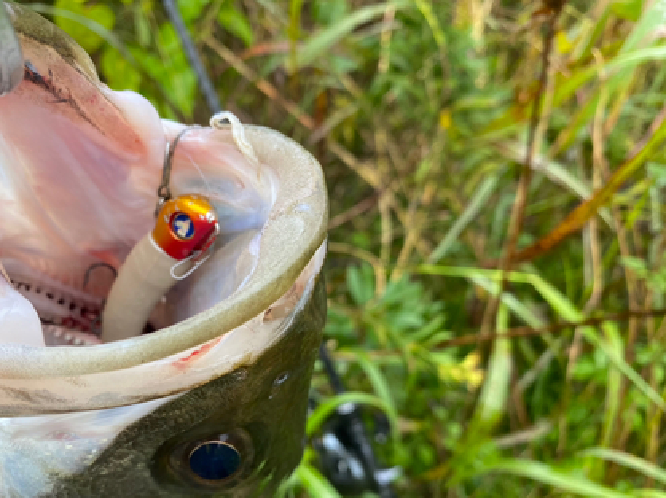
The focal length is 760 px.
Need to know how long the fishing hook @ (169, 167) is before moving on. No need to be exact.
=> Judging from the image, the fishing hook @ (169, 167) is about 3 cm long.
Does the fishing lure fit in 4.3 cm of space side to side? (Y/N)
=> Y.
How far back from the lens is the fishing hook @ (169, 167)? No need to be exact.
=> Along the camera's viewing axis, the fishing hook @ (169, 167) is 22 cm out.
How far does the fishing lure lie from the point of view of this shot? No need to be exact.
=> The fishing lure sits 22 cm from the camera.
